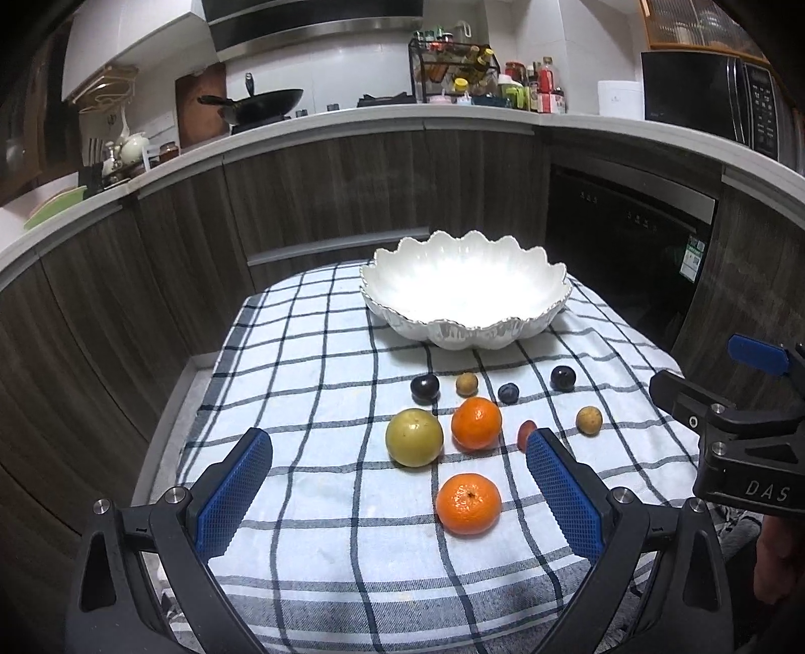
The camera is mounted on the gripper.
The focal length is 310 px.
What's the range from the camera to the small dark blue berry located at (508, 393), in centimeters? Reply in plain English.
From the lens, the small dark blue berry located at (508, 393) is about 28.9 cm away.
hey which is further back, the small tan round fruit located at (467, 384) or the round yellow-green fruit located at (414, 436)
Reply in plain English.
For the small tan round fruit located at (467, 384) versus the round yellow-green fruit located at (414, 436), the deeper object is the small tan round fruit.
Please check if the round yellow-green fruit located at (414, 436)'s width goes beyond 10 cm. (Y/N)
N.
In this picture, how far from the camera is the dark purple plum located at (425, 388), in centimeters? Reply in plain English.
From where the picture was taken, the dark purple plum located at (425, 388) is about 29.7 cm away.
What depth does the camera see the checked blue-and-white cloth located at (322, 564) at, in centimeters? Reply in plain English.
The range from the camera to the checked blue-and-white cloth located at (322, 564) is 17.8 cm.
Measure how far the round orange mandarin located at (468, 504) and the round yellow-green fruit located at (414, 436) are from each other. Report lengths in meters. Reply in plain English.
Between the round orange mandarin located at (468, 504) and the round yellow-green fruit located at (414, 436), the distance is 0.068 m.
